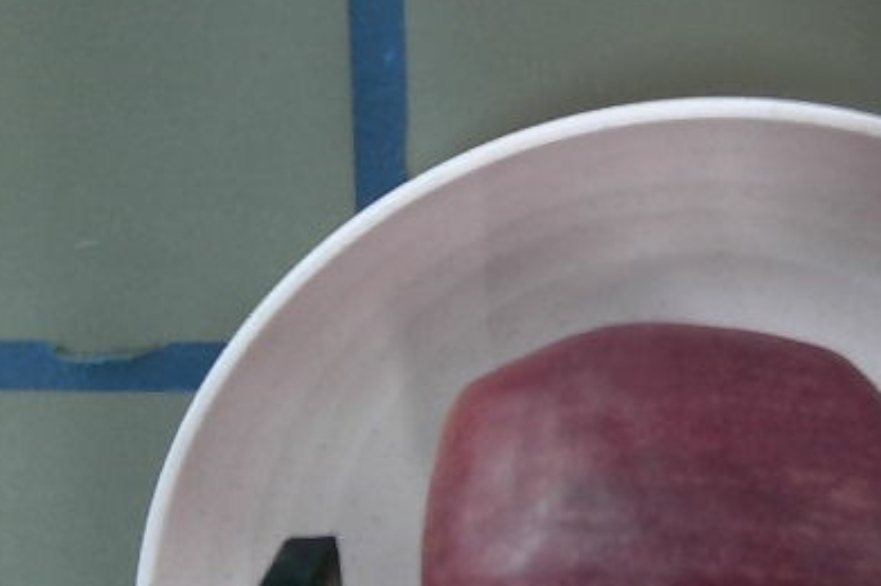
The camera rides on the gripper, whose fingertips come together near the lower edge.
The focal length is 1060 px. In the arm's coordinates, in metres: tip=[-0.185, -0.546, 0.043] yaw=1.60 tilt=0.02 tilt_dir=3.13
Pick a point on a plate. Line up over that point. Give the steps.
Plate: pixel (742, 203)
Spot straight below the gripper: (655, 565)
Gap right in the image ≈ 0.017 m
Gap up in the image ≈ 0.053 m
Image right, in the arm's axes = (cos(yaw), sin(yaw)) = (cos(1.60), sin(1.60)) = (-0.029, 1.000)
Image up, in the arm's axes = (-sin(yaw), cos(yaw)) = (-1.000, -0.029)
Move = gap right × image right + gap up × image up = 0.017 × (-0.029, 1.000) + 0.053 × (-1.000, -0.029) = (-0.053, 0.015) m
Goal = tip + move = (-0.185, -0.546) + (-0.053, 0.015) = (-0.238, -0.531) m
Length of the move = √((-0.053)² + 0.015²) = 0.055 m
Lined up before moving (within 0.02 m)? 0.055 ≥ 0.02, so no
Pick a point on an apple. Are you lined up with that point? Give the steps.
Apple: pixel (688, 584)
Spot straight below the gripper: (655, 565)
Gap right in the image ≈ 0.002 m
Gap up in the image ≈ 0.015 m
Image right, in the arm's axes = (cos(yaw), sin(yaw)) = (cos(1.60), sin(1.60)) = (-0.029, 1.000)
Image up, in the arm's axes = (-sin(yaw), cos(yaw)) = (-1.000, -0.029)
Move = gap right × image right + gap up × image up = 0.002 × (-0.029, 1.000) + 0.015 × (-1.000, -0.029) = (-0.015, 0.002) m
Goal = tip + move = (-0.185, -0.546) + (-0.015, 0.002) = (-0.200, -0.544) m
Length of the move = √((-0.015)² + 0.002²) = 0.015 m
Lined up (within 0.02 m)? 0.015 < 0.02, so yes
